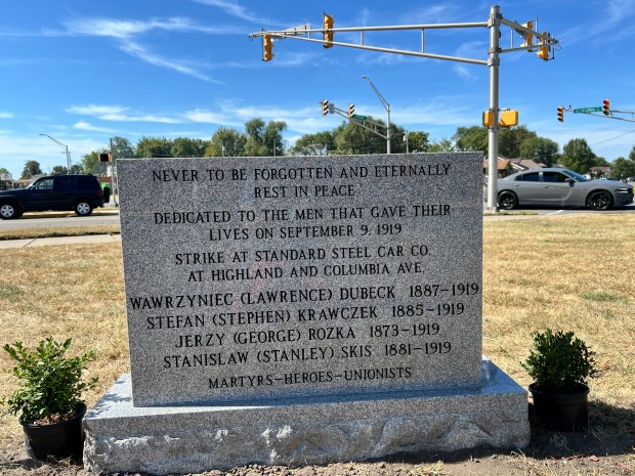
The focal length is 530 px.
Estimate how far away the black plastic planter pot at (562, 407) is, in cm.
333.4
